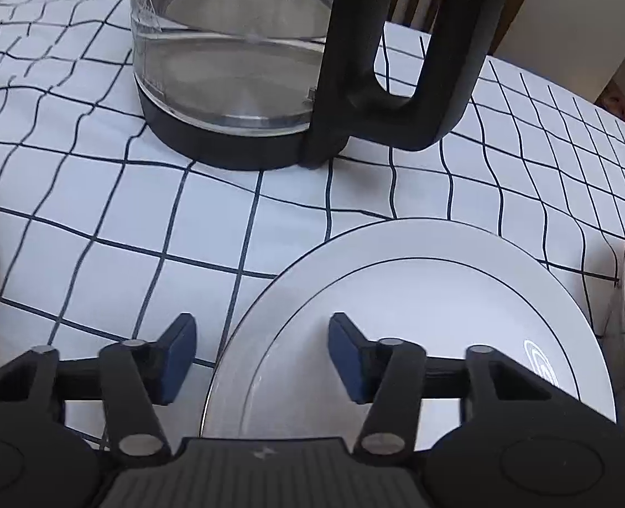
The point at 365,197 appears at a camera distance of 0.228 metres.
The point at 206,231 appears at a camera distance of 0.196 metres.
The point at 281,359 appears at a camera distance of 0.160 metres.
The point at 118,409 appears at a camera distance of 0.068 metres.
